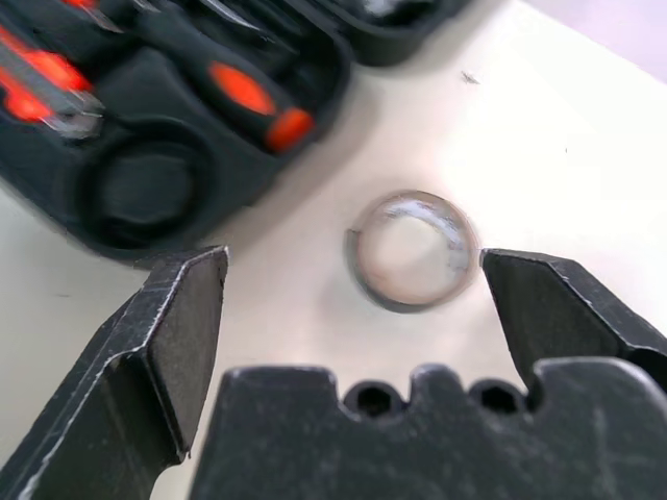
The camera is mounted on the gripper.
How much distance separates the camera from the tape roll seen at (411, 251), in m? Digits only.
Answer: 0.156
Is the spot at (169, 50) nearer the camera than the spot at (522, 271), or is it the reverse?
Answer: spot at (522, 271)
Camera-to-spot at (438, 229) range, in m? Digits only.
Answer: 0.158
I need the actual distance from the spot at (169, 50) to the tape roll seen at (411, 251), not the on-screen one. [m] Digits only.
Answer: 0.131
